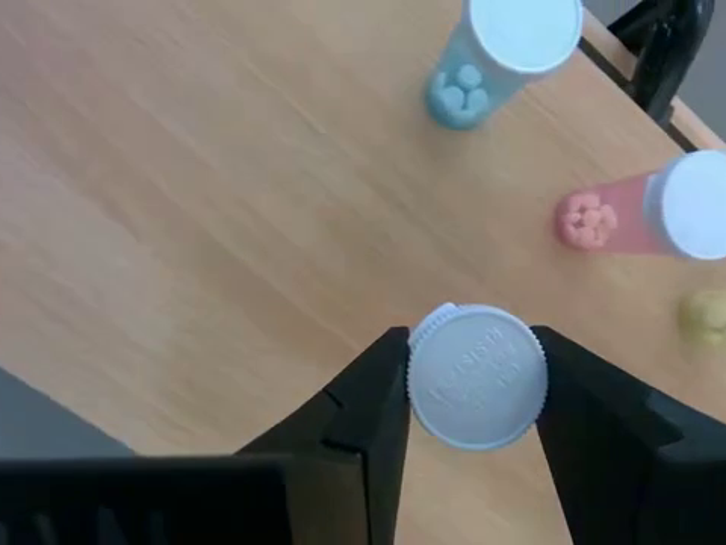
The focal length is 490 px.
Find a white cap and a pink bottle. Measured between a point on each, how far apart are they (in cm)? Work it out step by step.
White cap: pixel (478, 371), depth ≈ 9.1 cm
Pink bottle: pixel (676, 211), depth ≈ 11.3 cm
Difference across the image ≈ 5.8 cm
Depth difference = 11.3 - 9.1 = 2.2 cm
Distance = √(difference across the image² + depth difference²) = √(5.8² + 2.2²) = 6.2 cm
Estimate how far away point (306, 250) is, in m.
0.16
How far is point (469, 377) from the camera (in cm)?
9.1
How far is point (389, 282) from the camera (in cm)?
16.3
